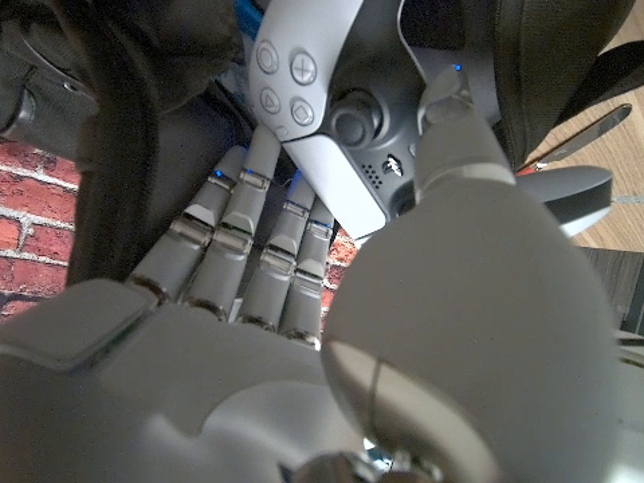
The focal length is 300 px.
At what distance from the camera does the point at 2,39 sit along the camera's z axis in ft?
0.561

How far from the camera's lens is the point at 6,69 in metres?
0.180

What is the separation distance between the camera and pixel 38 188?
1.596ft

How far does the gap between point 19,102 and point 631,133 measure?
1.721 ft

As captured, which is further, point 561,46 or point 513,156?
point 513,156

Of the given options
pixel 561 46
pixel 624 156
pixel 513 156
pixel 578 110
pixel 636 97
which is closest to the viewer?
pixel 561 46

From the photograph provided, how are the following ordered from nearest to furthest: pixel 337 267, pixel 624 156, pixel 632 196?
pixel 624 156
pixel 632 196
pixel 337 267

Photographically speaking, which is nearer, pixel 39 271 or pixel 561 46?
pixel 561 46

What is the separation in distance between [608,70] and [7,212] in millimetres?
759

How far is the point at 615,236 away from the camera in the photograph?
0.538 meters

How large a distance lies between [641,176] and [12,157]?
0.887 metres

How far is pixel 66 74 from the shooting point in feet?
0.614

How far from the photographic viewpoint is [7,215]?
46.8cm

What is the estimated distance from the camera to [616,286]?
1547mm

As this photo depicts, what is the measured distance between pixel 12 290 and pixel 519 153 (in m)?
0.757

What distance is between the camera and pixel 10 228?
47.2 cm

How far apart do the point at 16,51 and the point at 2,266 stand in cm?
50.5

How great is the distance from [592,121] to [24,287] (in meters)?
0.851

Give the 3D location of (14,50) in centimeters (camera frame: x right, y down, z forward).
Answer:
(-19.5, -11.2, 17.3)

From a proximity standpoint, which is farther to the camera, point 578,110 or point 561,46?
point 578,110

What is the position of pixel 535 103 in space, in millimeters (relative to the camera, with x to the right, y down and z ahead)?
(121, -72, 187)

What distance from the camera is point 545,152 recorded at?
388 mm

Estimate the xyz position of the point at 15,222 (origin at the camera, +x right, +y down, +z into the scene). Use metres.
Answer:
(-0.543, -0.032, 0.475)
